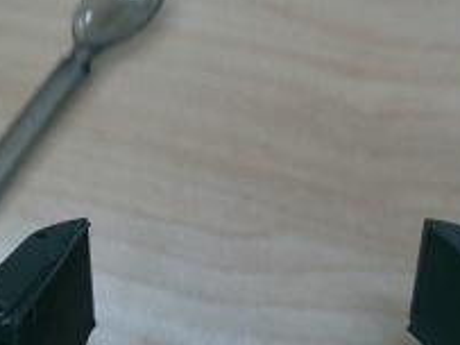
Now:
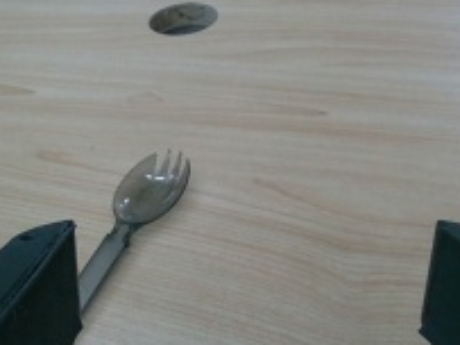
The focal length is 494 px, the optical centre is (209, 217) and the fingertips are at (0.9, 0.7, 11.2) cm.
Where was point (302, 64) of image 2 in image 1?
out of view
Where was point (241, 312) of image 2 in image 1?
[223, 146]
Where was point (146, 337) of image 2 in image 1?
[105, 174]
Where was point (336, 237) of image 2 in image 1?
[348, 62]
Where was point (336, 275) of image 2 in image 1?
[345, 104]
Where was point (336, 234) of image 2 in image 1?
[348, 60]
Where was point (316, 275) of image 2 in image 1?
[319, 104]
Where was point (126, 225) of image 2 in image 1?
[86, 47]
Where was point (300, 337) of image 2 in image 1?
[294, 174]
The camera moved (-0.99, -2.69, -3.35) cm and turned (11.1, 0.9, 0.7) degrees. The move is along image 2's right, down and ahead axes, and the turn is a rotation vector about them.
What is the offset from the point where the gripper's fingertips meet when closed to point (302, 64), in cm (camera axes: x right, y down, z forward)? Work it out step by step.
In image 1: out of view, so can't triangulate
Depth ≈ 28.8 cm
Right of the camera = (x − centre x) × depth ÷ focal length = (302 − 209) × 28.8 ÷ 494 = 5.4 cm
Down from the camera = (y − centre y) × depth ÷ focal length = (64 − 217) × 28.8 ÷ 494 = -8.9 cm
From the fingertips = (right, down, depth) − fingertips = (5.4, -8.9, 28.8) − (0.9, 0.7, 11.2) = (4.5, -9.6, 17.6) cm
Would the fingertips close on that exact spot? no
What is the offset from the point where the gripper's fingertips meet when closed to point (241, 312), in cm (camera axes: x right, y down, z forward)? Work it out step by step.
In image 1: (223, 146)
Lens distortion: small
Corrected for the turn = (223, 146) rotated by (-11.1, -0.9, -0.7) degrees = (215, 242)
Disparity in y = 242 − 312 = -70 px
Pixels from centre = 242 − 217 = 25 px
Depth = (focal length × move down − pixels from centre × move ahead) ÷ disparity = (494 × (-2.69) − 25 × (-3.35)) ÷ (-70) = (-1328.86 − (-83.75)) ÷ (-70) = -1245.11 ÷ (-70) = 17.8 cm
Right of the camera = (x − centre x) × depth ÷ focal length = (241 − 209) × 17.8 ÷ 494 = 1.2 cm
Down from the camera = (y − centre y) × depth ÷ focal length = (312 − 217) × 17.8 ÷ 494 = 3.4 cm
From the fingertips = (right, down, depth) − fingertips = (1.2, 3.4, 17.8) − (0.9, 0.7, 11.2) = (0.3, 2.7, 6.6) cm
Would the fingertips close on that exact spot? no
